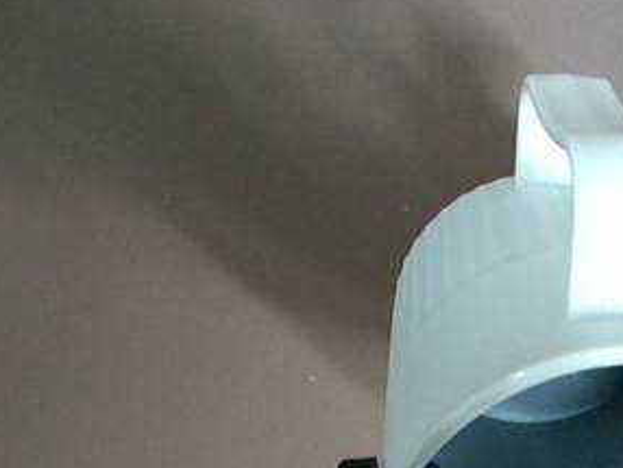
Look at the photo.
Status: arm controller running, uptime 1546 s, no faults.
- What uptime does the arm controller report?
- 1546 s
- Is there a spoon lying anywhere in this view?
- No, there is no spoon in view.
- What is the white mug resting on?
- It is on a plain brownish surface.
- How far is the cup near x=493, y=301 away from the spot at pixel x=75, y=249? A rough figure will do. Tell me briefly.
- They're about 16 cm apart.
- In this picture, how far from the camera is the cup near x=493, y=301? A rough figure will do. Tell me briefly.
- Roughly 14 cm from the viewpoint.
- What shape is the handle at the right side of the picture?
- The handle is a squared-off loop made from a flat band.
